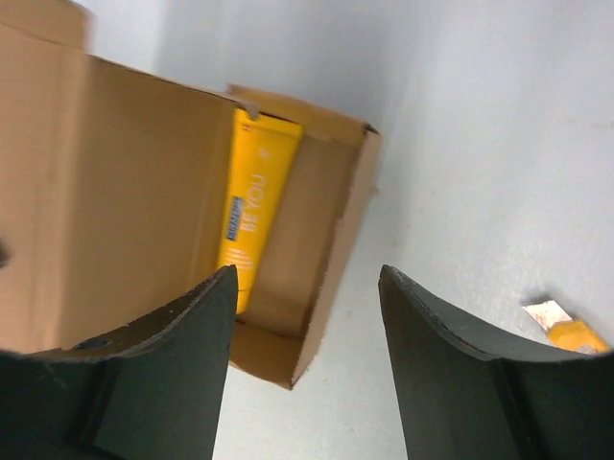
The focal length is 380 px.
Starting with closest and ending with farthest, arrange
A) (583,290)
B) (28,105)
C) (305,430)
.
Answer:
(28,105) < (583,290) < (305,430)

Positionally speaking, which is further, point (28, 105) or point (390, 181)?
point (390, 181)

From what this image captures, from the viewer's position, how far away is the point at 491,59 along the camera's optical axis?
258mm

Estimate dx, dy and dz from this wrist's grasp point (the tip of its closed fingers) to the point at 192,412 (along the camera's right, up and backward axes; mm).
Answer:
(-28, -31, 54)

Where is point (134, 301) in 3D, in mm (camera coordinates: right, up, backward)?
(-102, -45, -224)

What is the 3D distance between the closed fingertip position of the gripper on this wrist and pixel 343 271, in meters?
0.147

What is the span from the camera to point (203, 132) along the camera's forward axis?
0.234 metres

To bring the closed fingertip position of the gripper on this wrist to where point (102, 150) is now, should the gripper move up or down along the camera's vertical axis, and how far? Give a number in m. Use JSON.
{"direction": "up", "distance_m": 0.051}

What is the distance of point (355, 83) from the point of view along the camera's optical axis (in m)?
0.287

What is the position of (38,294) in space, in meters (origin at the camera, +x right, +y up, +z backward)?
(-0.126, -0.033, -0.178)

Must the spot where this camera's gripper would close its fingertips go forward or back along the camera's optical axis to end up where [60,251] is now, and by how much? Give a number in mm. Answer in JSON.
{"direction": "forward", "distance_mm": 26}

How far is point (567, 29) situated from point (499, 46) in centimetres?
4.0

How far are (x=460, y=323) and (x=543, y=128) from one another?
0.219 meters

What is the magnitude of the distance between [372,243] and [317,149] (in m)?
0.083

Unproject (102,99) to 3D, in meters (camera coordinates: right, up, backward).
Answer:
(-0.091, 0.055, -0.168)

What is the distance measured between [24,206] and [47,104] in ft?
0.148

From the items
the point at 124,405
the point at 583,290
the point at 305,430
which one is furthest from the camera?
the point at 305,430

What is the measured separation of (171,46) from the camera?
0.337 m

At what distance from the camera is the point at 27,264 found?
17.2 cm

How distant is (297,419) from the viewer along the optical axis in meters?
0.311

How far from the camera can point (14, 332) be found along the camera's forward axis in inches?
7.06

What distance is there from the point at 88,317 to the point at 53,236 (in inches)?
2.01

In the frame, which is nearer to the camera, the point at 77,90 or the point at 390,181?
the point at 77,90

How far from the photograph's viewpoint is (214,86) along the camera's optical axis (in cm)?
32.5

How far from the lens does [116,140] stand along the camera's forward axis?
182 mm

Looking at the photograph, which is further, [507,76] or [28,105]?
[507,76]

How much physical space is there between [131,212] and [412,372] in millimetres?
165
